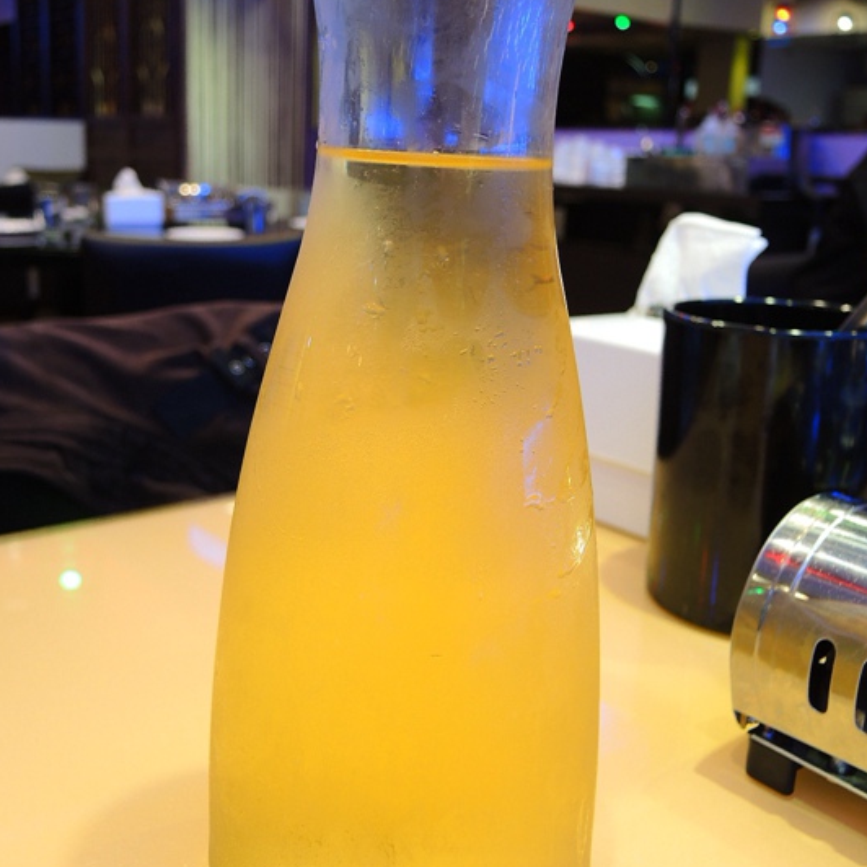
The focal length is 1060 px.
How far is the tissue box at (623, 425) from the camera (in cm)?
60.0
